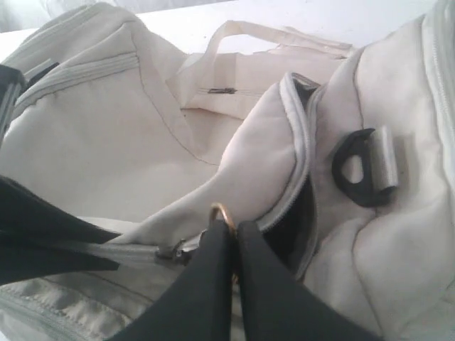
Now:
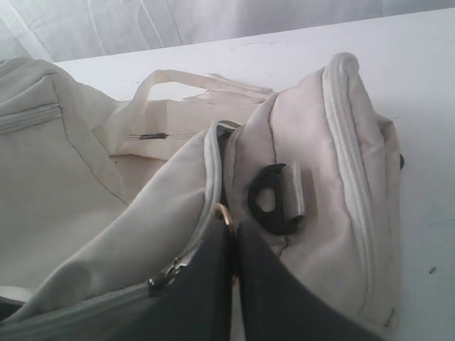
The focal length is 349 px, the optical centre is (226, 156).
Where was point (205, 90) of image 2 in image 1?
[277, 45]
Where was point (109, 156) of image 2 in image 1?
[181, 109]
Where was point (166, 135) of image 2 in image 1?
[235, 90]
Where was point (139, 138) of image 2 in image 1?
[208, 92]
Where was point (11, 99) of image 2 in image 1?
[94, 46]
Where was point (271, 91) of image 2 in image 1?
[350, 46]
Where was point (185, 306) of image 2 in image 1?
on the gripper
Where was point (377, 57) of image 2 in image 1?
out of view
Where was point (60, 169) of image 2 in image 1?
[136, 118]
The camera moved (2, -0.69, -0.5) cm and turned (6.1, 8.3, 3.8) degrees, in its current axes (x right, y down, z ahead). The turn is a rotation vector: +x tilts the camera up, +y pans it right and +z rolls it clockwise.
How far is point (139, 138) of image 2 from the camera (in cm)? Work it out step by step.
Same point in image 1: (208, 92)
Lens distortion: small
With the camera's turn undone = (208, 92) rotated by (-6.1, -8.3, -3.8) degrees = (154, 132)
Disparity in x = 154 - 139 = 15 px
Pixels from centre = 154 - 226 = -72 px
Depth = (focal length * move right - pixels from centre * move ahead) / disparity = (349 * 2 - (-72) * (-0.5)) / 15 = (698 - 36) / 15 = 662 / 15 = 44.1 cm
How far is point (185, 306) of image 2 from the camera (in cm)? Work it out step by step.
Same point in image 1: it moves with the camera, so can't triangulate
Depth ≈ 7.1 cm
